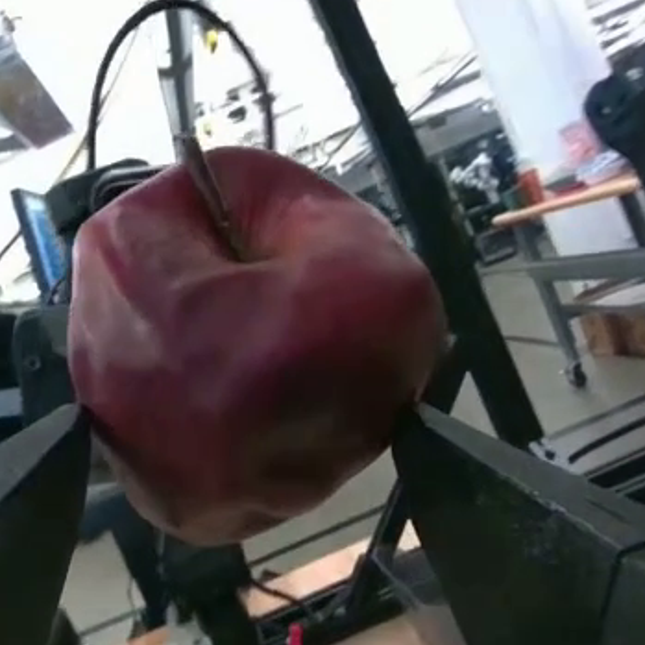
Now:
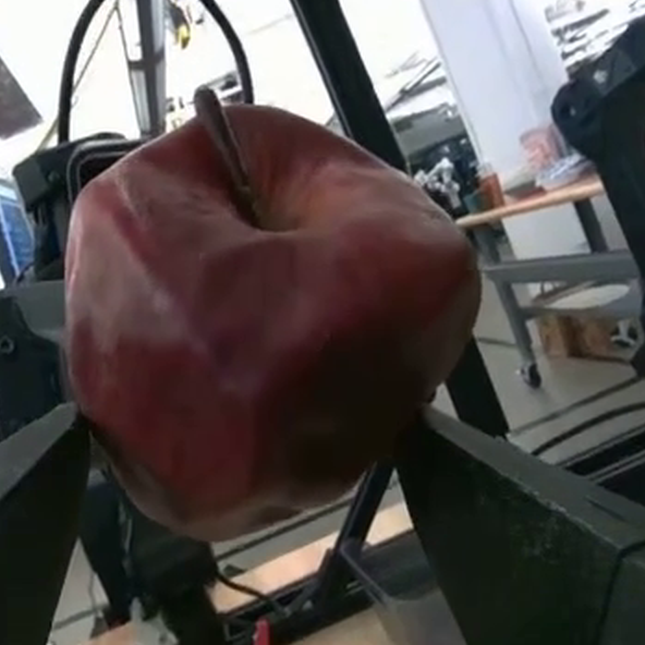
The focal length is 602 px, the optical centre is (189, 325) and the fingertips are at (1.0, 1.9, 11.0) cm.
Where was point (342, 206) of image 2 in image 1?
[311, 238]
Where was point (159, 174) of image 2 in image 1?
[146, 214]
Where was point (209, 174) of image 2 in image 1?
[192, 212]
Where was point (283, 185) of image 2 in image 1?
[261, 220]
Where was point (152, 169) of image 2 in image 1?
[140, 209]
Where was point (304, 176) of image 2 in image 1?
[280, 211]
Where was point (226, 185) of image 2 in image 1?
[208, 221]
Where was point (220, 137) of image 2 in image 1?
[202, 180]
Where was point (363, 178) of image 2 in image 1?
[333, 212]
